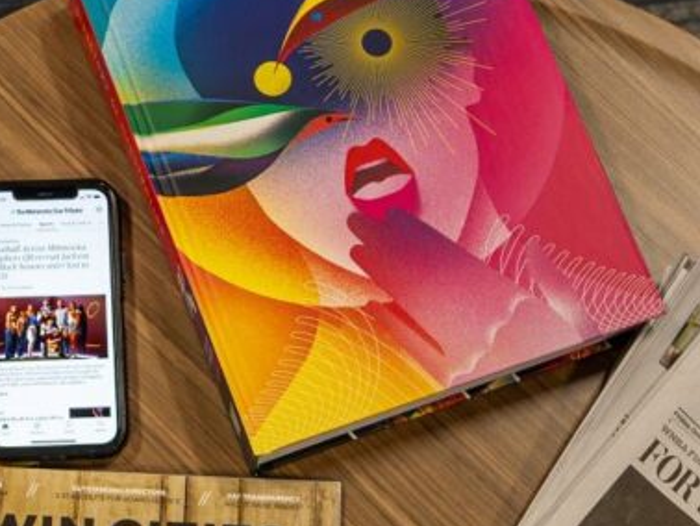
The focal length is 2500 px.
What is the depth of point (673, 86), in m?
1.376
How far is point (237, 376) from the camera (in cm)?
127.8
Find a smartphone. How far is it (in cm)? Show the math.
Position in the image: (49, 317)
Edge pixels: (45, 186), (52, 458)
Size in pixels = sqrt((52 - 45)^2 + (458 - 186)^2) = 272 px
Physical size: about 14.3 cm
Distance = focal length * physical size / size in pixels = 2500 * 14.3 / 272 = 131.4 cm
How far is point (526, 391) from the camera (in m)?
1.336
